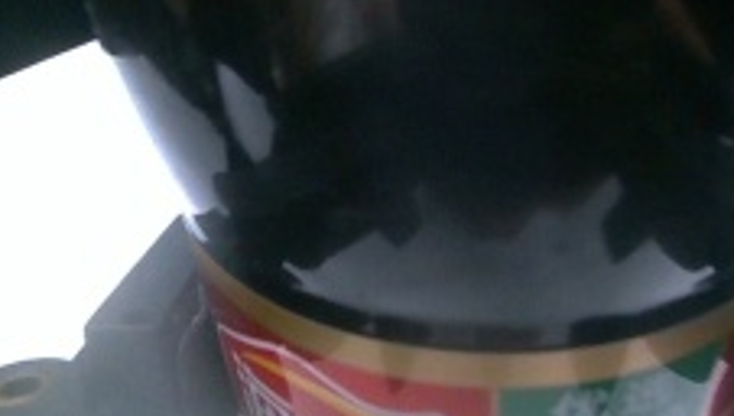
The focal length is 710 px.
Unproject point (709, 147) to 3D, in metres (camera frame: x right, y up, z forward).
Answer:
(0.023, 0.004, 0.046)

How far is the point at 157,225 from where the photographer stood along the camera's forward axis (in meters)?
0.29

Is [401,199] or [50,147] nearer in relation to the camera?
[401,199]

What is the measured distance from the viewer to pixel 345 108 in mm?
46

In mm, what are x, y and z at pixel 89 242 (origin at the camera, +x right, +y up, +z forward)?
(-111, -14, 289)

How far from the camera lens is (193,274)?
3.32 inches

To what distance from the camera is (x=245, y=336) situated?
0.07 metres

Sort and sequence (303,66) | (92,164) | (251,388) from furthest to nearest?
(92,164) > (251,388) > (303,66)

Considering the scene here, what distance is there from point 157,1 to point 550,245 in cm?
3.2

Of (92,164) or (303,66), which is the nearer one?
(303,66)

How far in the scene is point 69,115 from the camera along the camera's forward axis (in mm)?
385

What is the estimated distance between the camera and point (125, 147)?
35.0cm

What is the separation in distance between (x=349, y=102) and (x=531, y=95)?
0.45 inches

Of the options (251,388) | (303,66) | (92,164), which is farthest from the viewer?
(92,164)

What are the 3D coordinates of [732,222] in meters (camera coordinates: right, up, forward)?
(0.027, -0.001, 0.051)

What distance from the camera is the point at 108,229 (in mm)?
294

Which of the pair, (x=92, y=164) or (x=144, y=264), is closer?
(x=144, y=264)

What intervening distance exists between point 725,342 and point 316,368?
0.117 feet

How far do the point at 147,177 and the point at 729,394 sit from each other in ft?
0.96

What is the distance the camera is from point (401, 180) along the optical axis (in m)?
0.05

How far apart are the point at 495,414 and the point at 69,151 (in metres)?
0.34

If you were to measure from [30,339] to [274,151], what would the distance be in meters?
0.23

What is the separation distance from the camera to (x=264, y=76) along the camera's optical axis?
0.154 feet
